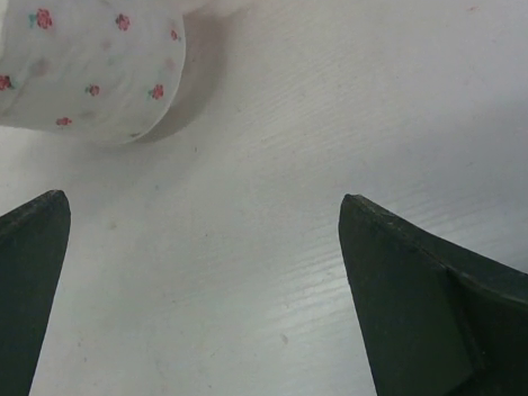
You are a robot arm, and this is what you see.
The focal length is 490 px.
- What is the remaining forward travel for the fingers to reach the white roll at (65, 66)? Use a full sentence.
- Ignoring sideways offset, the white roll at (65, 66) is ahead of the fingertips along the tool axis by 10.9 cm.
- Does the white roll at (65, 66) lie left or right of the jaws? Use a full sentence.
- Relative to the end effector, the white roll at (65, 66) falls on the left.
